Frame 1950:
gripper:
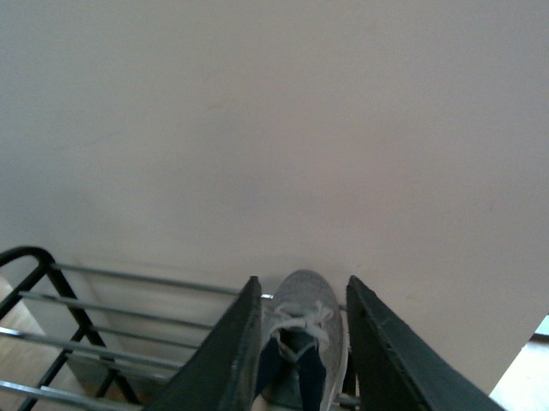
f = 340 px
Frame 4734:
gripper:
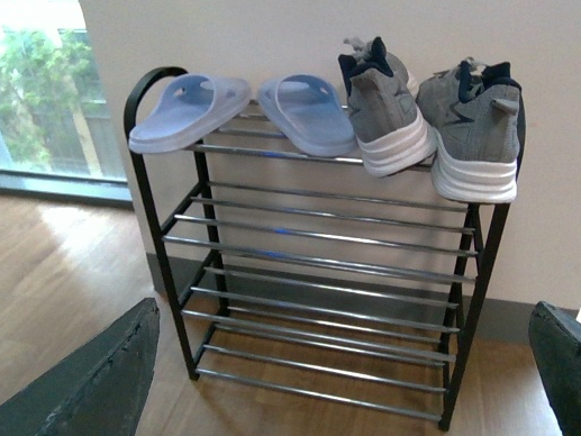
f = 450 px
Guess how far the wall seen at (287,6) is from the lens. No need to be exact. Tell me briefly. Along the camera's viewing axis, the wall seen at (287,6) is 605 millimeters out.
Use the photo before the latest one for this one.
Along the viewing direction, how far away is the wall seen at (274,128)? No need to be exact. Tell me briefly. Looking through the camera, the wall seen at (274,128) is about 379 millimeters away.
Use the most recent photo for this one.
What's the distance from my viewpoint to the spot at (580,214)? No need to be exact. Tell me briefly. The spot at (580,214) lies at roughly 666 millimeters from the camera.
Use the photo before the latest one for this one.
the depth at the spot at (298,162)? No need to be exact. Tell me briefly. The camera is separated from the spot at (298,162) by 398 millimeters.
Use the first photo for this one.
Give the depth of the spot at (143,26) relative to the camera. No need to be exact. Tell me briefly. Relative to the camera, the spot at (143,26) sits at a depth of 337 millimeters.
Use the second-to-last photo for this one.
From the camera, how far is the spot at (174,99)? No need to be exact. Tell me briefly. The distance from the camera to the spot at (174,99) is 382 millimeters.
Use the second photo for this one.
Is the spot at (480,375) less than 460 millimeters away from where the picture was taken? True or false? False.
